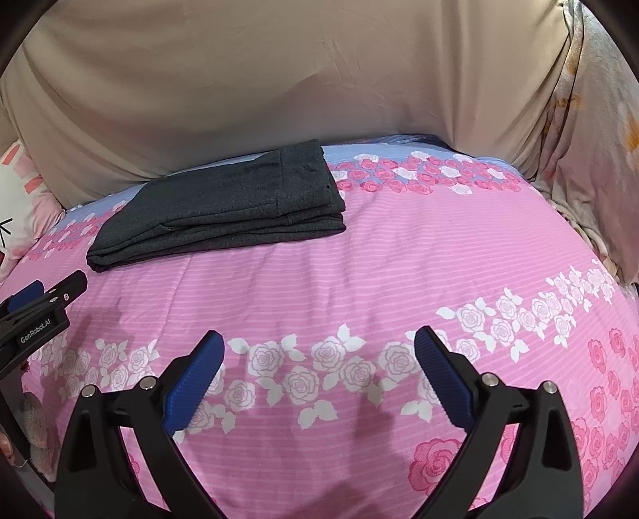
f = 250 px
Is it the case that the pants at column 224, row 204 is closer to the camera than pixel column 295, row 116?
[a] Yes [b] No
[a] Yes
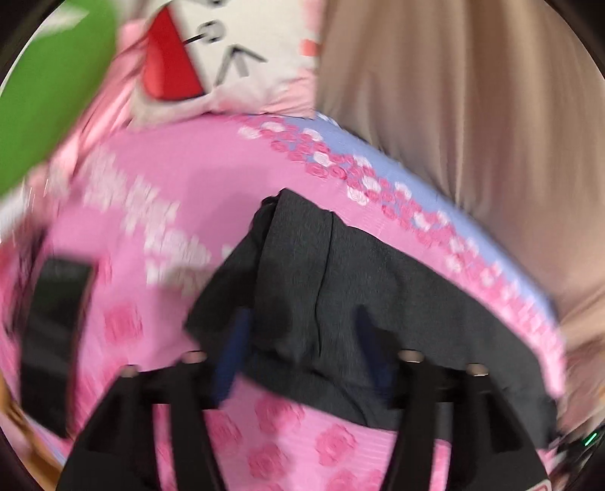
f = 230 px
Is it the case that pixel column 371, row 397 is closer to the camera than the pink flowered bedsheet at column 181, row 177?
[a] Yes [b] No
[a] Yes
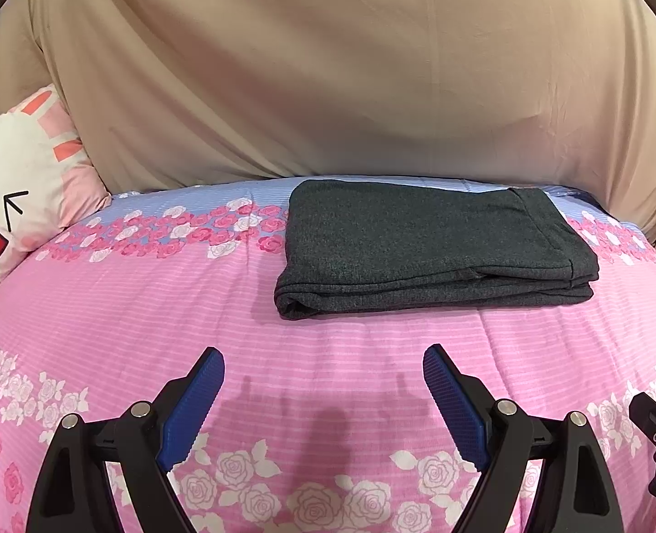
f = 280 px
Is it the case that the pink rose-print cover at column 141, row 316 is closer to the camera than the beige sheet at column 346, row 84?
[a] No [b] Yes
[b] Yes
